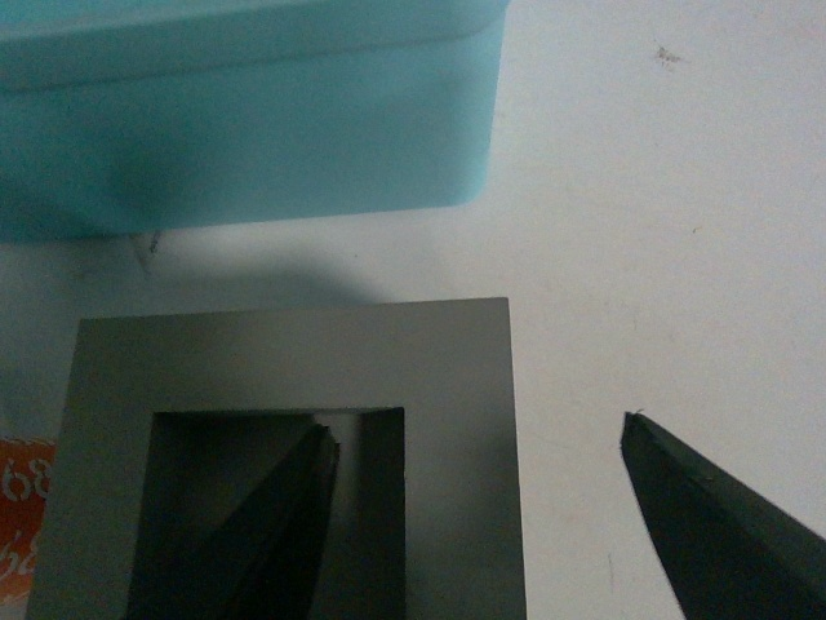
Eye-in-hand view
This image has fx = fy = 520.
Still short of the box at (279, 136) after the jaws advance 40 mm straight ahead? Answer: yes
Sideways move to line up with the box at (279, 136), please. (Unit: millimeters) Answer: 44 left
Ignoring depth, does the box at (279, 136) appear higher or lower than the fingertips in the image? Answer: higher
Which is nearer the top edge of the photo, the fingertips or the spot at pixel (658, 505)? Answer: the fingertips
